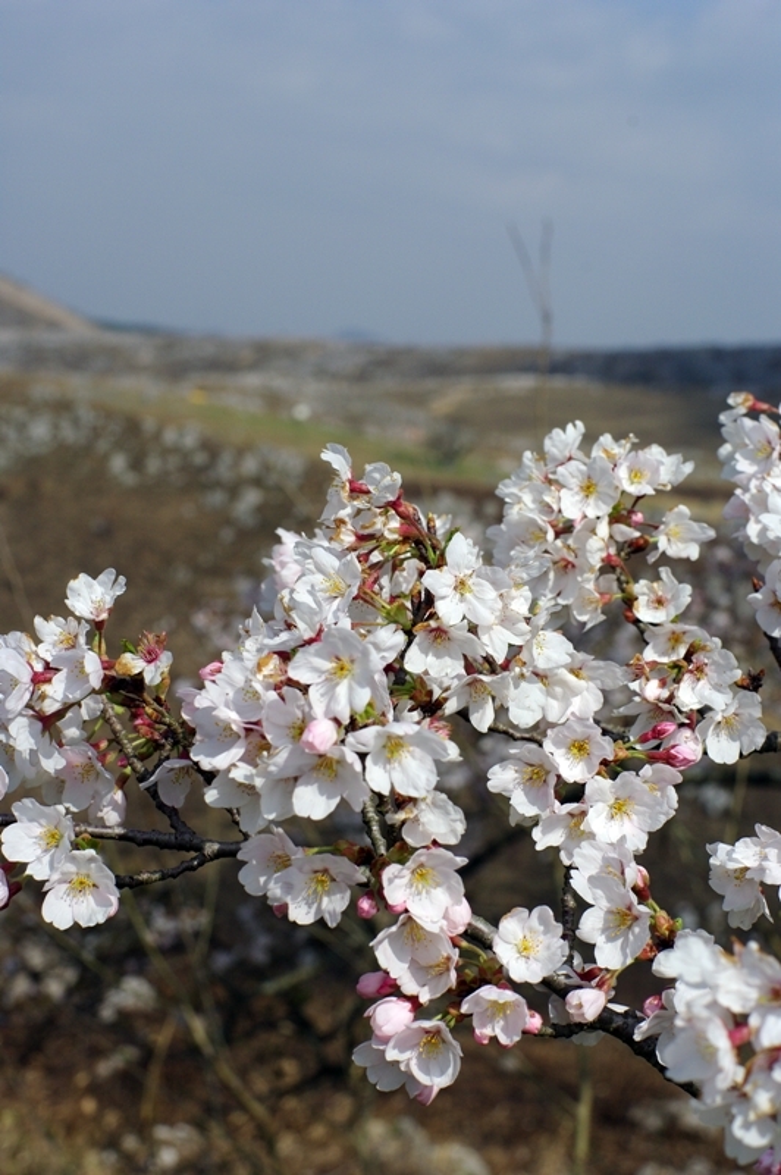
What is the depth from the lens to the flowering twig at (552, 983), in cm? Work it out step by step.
Edges: (470, 925), (697, 1094)
Actual span parallel to the image plane ≈ 11.6 cm
Span in pixels = sqrt((697 - 470)^2 + (1094 - 925)^2) = 283 px
Focal length ≈ 2440 px
Depth = focal length * actual span / span in pixels = 2440 * 11.6 / 283 = 100.0 cm
